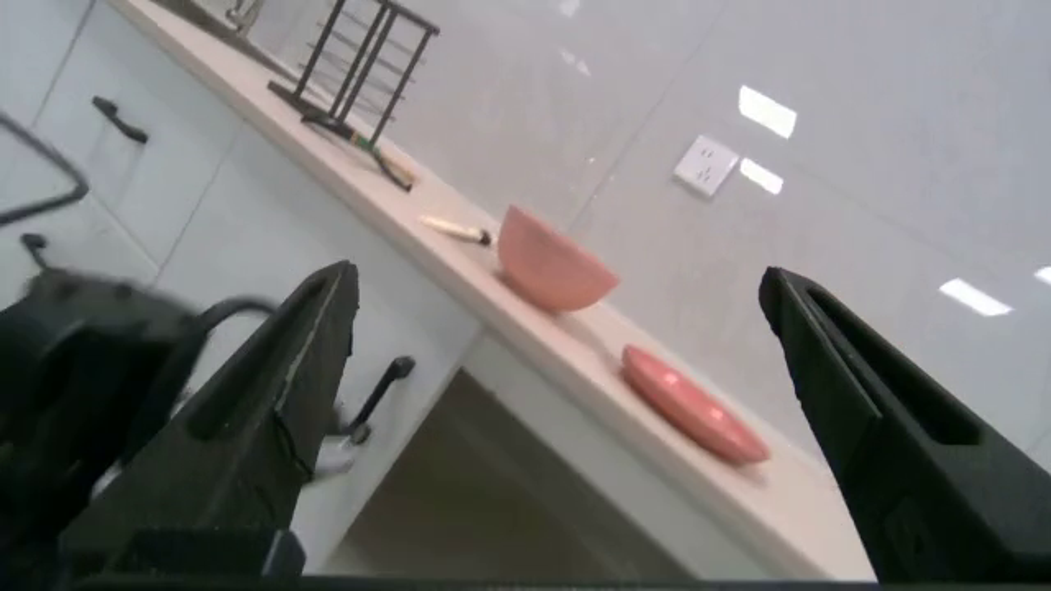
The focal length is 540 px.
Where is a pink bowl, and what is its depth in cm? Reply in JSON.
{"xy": [555, 276], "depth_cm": 52.6}
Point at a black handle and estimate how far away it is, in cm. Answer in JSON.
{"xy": [133, 132], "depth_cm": 67.3}
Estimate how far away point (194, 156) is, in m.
0.642
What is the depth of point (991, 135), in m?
0.821
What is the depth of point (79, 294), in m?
0.181
